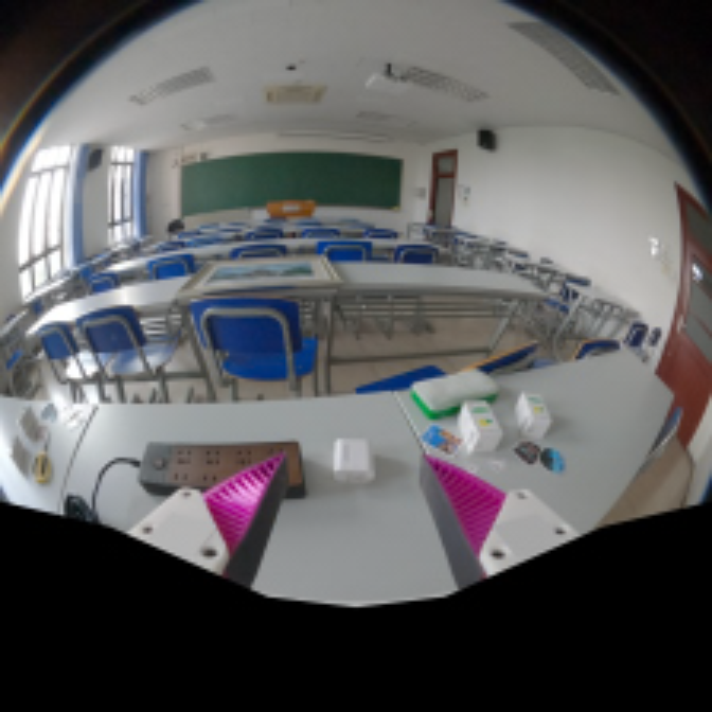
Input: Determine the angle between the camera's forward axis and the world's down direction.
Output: 59 degrees
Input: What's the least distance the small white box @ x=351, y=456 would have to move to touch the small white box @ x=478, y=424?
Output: 14.5 centimeters
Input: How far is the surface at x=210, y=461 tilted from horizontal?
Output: 1 degree
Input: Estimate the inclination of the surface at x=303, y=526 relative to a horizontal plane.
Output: 0 degrees
